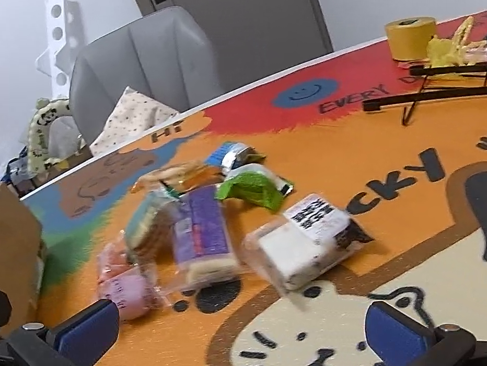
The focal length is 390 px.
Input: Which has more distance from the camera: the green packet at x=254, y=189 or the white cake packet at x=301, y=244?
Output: the green packet
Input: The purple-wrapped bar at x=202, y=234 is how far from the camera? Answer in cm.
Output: ~30 cm
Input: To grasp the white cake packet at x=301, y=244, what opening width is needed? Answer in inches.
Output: ~3 in
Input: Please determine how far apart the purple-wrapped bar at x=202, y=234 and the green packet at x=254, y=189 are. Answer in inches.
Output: ~3 in
